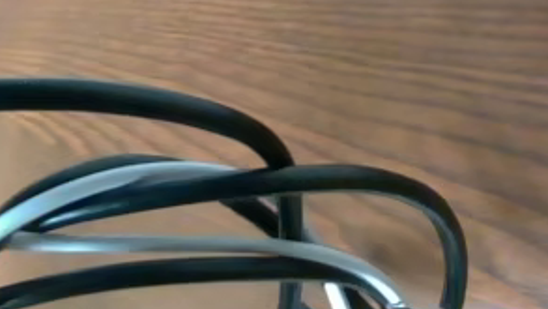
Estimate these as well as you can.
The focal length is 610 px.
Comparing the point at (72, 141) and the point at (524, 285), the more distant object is the point at (72, 141).
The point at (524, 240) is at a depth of 24.6 cm.
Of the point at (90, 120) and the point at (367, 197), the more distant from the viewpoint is the point at (90, 120).
